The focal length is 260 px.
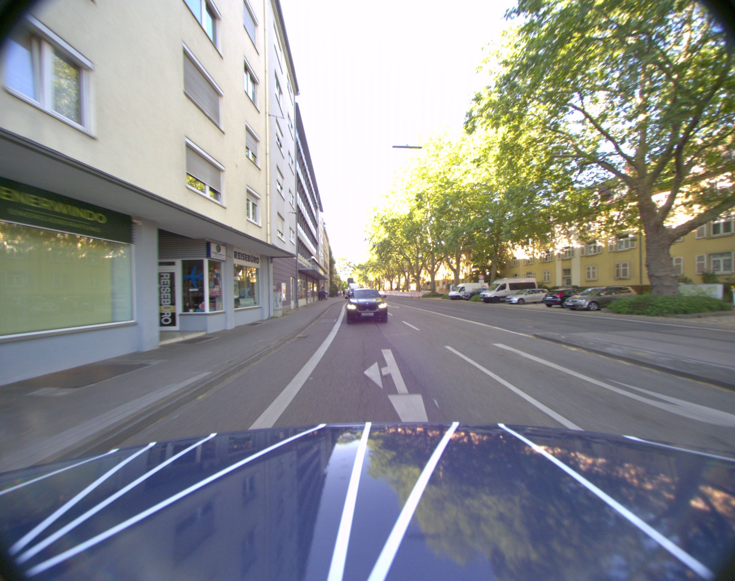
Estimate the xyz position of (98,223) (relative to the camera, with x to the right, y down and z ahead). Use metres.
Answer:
(-5.54, -1.42, 5.29)

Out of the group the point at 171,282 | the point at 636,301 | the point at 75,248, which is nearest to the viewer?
the point at 75,248

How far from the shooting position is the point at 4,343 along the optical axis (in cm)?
435

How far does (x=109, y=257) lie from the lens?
604cm

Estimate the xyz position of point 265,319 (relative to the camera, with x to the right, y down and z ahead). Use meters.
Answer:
(-5.01, 1.24, 12.47)

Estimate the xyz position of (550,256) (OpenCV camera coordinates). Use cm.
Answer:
(2594, -525, 3685)

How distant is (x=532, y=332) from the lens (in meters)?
9.18

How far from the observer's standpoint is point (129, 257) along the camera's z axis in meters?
5.97

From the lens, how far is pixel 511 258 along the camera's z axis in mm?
44907

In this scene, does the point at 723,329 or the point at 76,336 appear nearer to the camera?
the point at 76,336

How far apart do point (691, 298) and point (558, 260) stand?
80.2 feet

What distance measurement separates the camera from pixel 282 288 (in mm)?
14755

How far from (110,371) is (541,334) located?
454 inches

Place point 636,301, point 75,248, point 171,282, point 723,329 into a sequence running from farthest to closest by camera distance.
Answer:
point 636,301, point 723,329, point 171,282, point 75,248

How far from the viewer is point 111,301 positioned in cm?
605

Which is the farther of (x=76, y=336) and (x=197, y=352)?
(x=197, y=352)

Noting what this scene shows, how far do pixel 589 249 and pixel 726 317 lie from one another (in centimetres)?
2199

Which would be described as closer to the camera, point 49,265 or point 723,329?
point 49,265

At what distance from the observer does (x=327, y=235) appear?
2345 inches

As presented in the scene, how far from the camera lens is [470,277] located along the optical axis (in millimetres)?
49140

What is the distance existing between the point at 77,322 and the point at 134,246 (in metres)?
1.91

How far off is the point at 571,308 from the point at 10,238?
24.0m

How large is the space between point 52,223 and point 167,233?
257 centimetres
